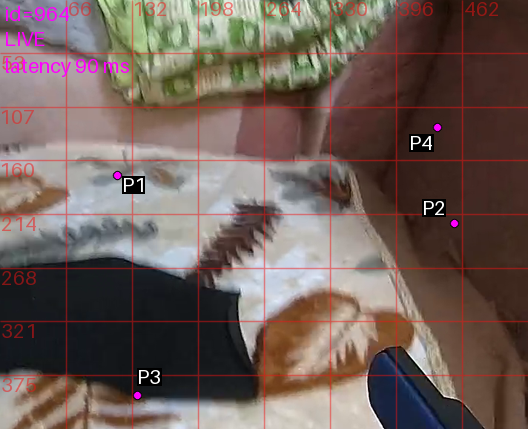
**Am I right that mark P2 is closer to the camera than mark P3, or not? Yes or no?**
no

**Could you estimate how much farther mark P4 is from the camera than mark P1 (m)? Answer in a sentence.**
Measured from the camera, mark P4 sits behind mark P1 by 0.116 meters.

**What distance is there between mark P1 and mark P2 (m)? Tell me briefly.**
Straight-line distance, mark P1 to mark P2: 0.426 meters.

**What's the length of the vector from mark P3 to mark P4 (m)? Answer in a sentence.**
The vector from mark P3 to mark P4 has a length of 0.567 meters.

